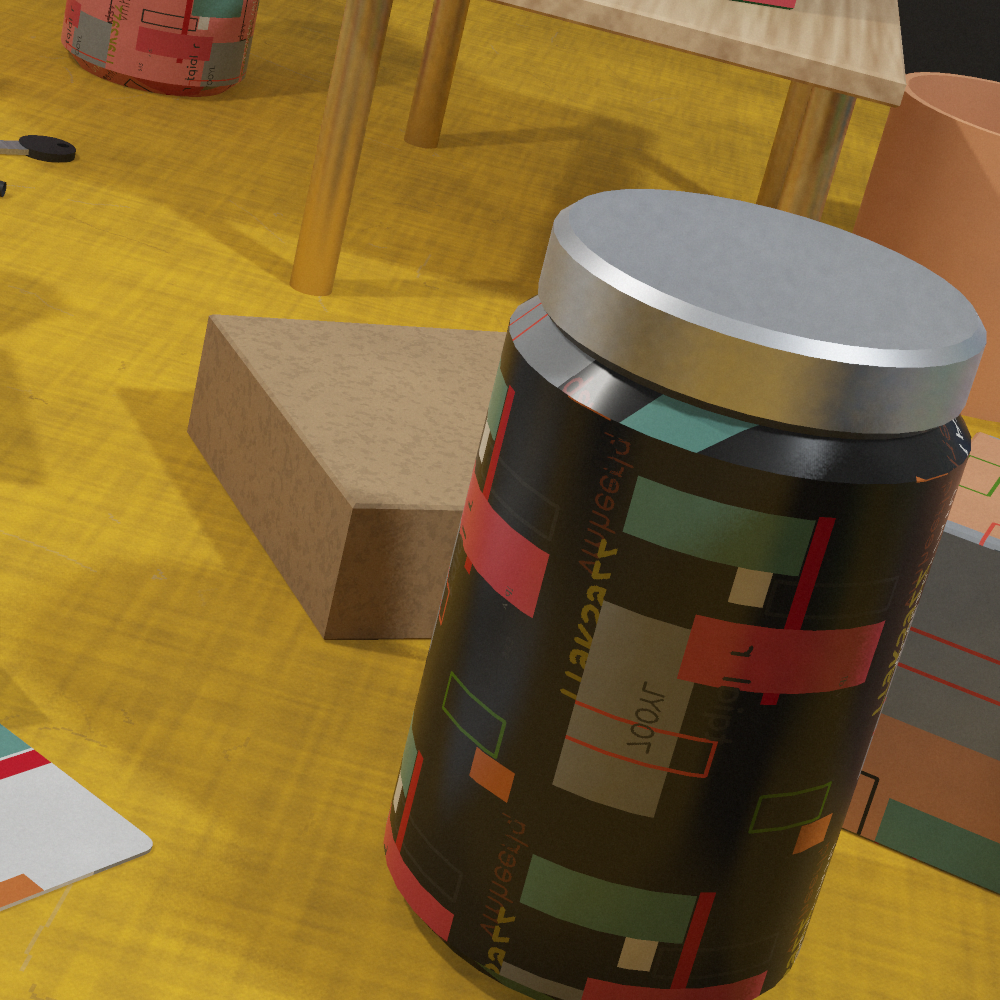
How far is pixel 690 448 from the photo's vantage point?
339 mm

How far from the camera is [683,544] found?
13.56 inches

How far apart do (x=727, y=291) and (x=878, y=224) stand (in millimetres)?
386

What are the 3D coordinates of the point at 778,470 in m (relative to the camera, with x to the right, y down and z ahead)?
(0.042, -0.004, 0.339)

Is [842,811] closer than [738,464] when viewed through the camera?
No

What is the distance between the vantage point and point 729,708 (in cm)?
35.5

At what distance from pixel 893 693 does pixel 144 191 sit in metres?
0.369

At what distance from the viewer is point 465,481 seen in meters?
0.495

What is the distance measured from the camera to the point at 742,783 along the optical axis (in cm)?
36.2

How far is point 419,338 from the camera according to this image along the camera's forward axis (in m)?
0.570

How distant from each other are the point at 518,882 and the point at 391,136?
0.525 meters

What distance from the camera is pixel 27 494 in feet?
1.692

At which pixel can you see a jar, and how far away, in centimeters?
(678,596), 34.8 centimeters

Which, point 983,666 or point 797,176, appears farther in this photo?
point 797,176

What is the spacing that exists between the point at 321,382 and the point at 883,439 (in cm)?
20.8

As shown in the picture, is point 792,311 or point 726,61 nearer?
point 792,311

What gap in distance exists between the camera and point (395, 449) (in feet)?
1.649

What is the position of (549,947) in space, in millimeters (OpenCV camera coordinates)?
(8, 74, 375)
